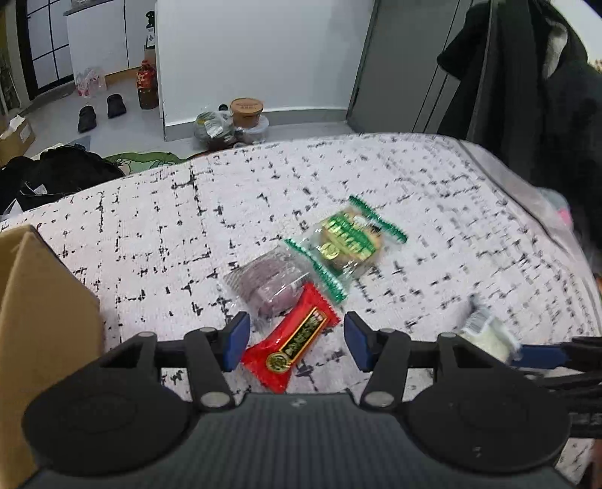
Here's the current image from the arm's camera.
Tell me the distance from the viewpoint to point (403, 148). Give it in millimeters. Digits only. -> 334
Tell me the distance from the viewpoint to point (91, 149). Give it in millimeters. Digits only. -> 1017
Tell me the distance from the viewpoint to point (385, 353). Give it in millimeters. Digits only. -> 84
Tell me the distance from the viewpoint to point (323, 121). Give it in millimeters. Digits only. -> 1353
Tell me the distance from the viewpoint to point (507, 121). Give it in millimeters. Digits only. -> 297
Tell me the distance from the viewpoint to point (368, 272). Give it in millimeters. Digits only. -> 217
